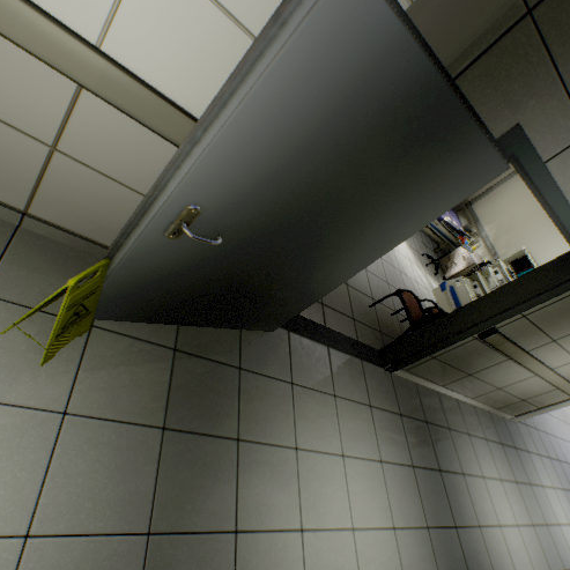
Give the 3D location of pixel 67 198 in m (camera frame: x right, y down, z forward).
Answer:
(-1.16, -0.46, 2.09)

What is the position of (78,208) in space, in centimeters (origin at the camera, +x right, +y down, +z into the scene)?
(-114, -42, 215)

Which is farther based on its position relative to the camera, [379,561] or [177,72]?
[379,561]

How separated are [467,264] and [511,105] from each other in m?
5.63

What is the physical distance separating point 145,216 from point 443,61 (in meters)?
1.44

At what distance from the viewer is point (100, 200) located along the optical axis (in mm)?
2112

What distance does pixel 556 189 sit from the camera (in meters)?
2.13

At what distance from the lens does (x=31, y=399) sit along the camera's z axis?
71.0 inches

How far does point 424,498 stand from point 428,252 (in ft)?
17.1

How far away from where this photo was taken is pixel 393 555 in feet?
8.89

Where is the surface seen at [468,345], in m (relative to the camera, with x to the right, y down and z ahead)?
(1.91, 0.62, 3.69)

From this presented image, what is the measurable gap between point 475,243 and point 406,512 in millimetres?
6074

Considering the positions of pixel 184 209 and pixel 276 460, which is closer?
pixel 184 209

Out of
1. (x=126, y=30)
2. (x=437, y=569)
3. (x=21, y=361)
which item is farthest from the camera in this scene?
(x=437, y=569)

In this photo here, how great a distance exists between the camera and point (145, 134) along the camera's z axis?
1.82 meters

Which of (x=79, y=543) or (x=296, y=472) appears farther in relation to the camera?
(x=296, y=472)

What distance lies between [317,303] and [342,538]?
2.03 m

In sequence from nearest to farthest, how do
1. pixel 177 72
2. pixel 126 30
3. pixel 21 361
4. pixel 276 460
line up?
pixel 126 30 → pixel 177 72 → pixel 21 361 → pixel 276 460

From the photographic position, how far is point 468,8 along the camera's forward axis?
143 centimetres

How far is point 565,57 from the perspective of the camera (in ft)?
5.21

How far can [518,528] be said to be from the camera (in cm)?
415

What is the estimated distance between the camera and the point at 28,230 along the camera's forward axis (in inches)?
87.6

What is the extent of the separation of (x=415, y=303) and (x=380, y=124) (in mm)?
3258
